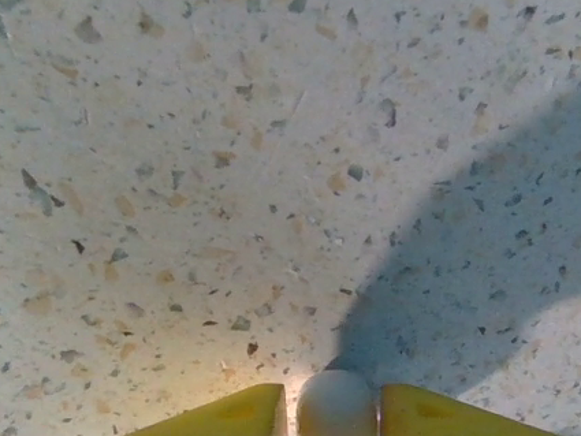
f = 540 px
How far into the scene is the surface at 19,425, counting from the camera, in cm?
around 8.8cm
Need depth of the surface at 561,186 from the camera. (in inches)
around 3.8in
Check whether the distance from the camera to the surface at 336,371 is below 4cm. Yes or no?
no
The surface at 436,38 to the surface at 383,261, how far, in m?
around 0.038m
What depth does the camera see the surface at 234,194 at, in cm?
around 8.1cm
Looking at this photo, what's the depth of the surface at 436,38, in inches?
around 3.1in
